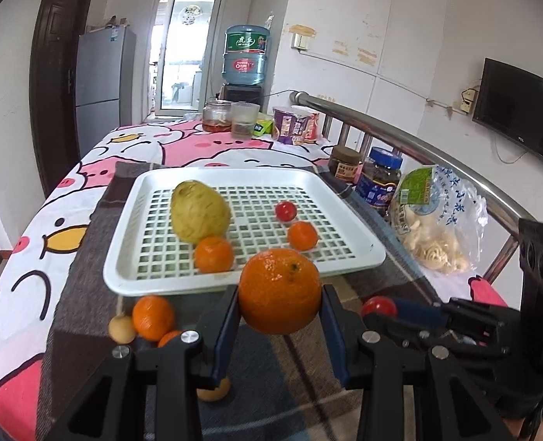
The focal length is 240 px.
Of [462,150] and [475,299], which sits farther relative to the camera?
[462,150]

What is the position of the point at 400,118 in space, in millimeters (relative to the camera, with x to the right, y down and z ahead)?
(935, -755, 1450)

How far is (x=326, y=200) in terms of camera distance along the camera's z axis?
38.9cm

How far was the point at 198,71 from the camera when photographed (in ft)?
8.527

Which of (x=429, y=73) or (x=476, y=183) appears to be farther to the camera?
(x=429, y=73)

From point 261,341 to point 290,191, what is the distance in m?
0.286

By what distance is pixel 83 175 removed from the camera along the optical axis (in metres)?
0.411

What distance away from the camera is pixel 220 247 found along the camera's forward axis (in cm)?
23.0

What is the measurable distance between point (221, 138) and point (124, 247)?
0.541m

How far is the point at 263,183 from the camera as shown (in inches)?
16.88

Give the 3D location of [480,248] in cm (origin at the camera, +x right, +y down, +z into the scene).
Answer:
(32.9, 4.0, 26.7)

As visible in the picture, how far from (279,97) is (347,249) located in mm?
1170

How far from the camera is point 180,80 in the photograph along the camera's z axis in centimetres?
262.7

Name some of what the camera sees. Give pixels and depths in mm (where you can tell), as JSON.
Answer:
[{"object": "yellow-green pear", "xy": [200, 217], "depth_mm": 235}, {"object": "small tomato", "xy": [286, 211], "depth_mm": 329}, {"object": "white slotted tray", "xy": [361, 252]}, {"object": "metal rail", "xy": [419, 145], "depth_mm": 508}]

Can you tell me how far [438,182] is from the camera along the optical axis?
0.309 meters

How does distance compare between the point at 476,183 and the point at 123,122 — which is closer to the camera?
the point at 476,183

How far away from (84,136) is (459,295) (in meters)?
2.804

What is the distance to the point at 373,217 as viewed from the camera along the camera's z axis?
39.2cm
